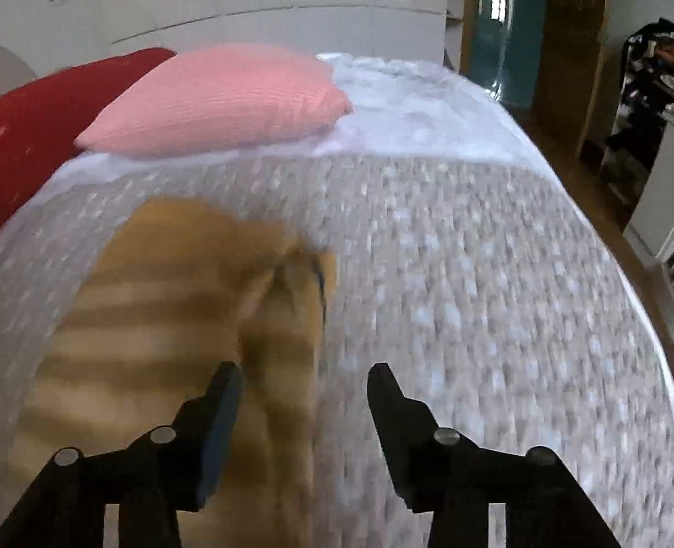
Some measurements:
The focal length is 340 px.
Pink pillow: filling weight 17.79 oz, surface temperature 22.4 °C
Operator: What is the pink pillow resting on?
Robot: The pink pillow is resting on the bed.
Operator: The spot at pixel (557, 86) farther than the spot at pixel (33, 400) by? Tell me briefly.
Robot: Estimated 1829 millimetres.
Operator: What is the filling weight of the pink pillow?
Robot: 17.79 oz
Operator: camera distance: the spot at pixel (154, 222) less than the spot at pixel (367, 514)? (Y/N)
Robot: N
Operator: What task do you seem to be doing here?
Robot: Folding or handling cloth
Operator: What's the range from the camera to the spot at pixel (499, 72)? Tell me briefly.
Robot: Estimated at 2358 millimetres.
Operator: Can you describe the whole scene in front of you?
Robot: A bed with a grey patterned cover and a white section near its far end fills most of the view, with a striped yellow-brown cloth lying on it. A pink pillow and a red cushion-like item sit toward the far left. Two dark gripper fingers reach in from the bottom, and a doorway and a cluttered shelf are visible at the right.
Operator: Is the spot at pixel (351, 434) nearer the camera than the garment at (176, 331) is? (Y/N)
Robot: N
